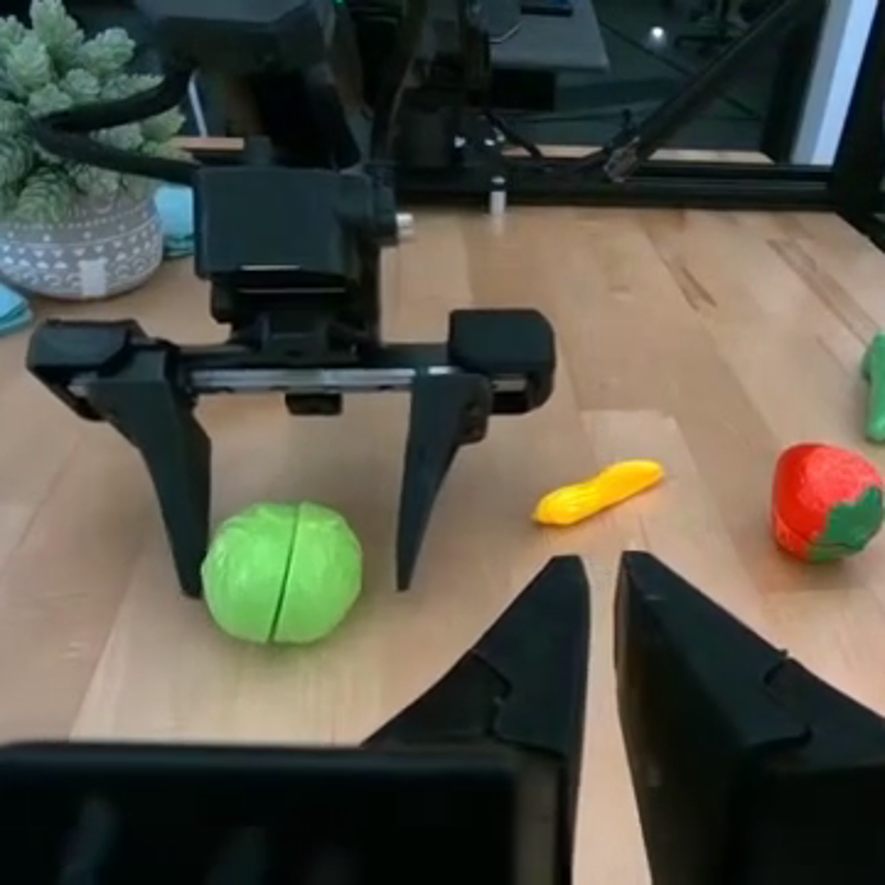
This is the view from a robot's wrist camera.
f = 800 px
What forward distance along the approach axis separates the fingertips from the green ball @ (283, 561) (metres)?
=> Approximately 0.134 metres.
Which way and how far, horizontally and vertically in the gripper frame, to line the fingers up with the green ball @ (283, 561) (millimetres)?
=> It's 90 millimetres to the left and 67 millimetres down in the gripper's frame.
